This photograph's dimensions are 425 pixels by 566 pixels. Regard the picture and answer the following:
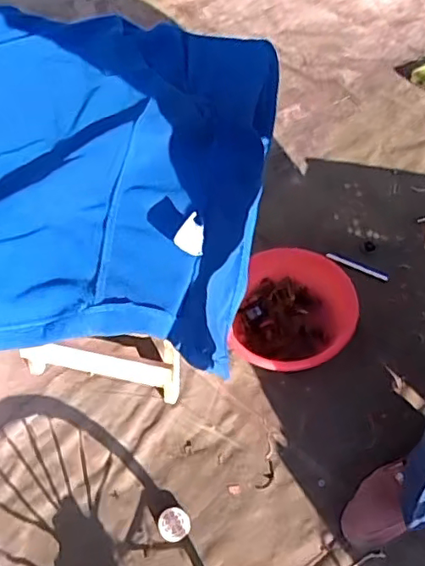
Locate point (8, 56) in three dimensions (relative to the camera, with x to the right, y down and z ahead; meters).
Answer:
(-0.293, -0.325, 0.828)

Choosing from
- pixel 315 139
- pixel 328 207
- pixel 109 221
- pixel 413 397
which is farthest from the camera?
pixel 315 139

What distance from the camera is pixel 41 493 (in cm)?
97.8

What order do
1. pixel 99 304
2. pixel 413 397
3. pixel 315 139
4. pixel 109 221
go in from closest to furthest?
pixel 99 304 → pixel 109 221 → pixel 413 397 → pixel 315 139

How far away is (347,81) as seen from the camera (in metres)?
1.486

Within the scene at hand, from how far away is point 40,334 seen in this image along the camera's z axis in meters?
0.596

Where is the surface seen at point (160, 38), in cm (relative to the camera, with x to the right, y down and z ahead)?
(-7.4, -34.8, 82.0)

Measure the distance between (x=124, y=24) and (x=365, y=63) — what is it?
0.880 metres

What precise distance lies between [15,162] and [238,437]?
1.969 feet

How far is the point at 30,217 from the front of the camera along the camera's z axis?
0.639 metres

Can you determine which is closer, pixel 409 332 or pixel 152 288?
pixel 152 288

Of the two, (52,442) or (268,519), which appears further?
(52,442)

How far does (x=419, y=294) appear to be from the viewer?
113.2cm

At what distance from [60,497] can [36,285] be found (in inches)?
20.74

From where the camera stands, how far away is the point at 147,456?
1.003 m

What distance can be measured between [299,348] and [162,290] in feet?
1.804

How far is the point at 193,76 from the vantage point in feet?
2.570

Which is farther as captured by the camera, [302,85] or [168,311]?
[302,85]

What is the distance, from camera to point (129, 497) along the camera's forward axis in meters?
0.963

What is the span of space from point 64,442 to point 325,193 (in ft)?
2.541

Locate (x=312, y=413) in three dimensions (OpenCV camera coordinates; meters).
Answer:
(0.187, 0.244, 1.035)

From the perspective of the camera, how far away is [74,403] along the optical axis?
1.077 meters
